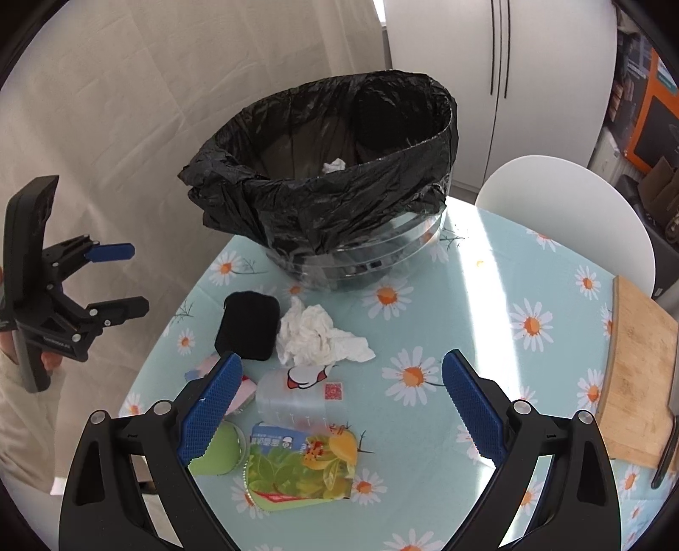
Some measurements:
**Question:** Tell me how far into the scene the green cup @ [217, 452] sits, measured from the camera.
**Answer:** Approximately 198 mm.

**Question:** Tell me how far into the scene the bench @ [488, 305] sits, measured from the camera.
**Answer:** Approximately 267 mm.

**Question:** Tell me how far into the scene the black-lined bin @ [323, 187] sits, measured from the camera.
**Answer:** Approximately 147 mm.

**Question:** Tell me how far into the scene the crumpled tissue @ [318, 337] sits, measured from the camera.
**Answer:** Approximately 259 mm.

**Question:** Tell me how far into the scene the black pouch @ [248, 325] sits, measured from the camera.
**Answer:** Approximately 267 mm.

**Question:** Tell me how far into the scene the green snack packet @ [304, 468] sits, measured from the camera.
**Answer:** Approximately 178 mm.

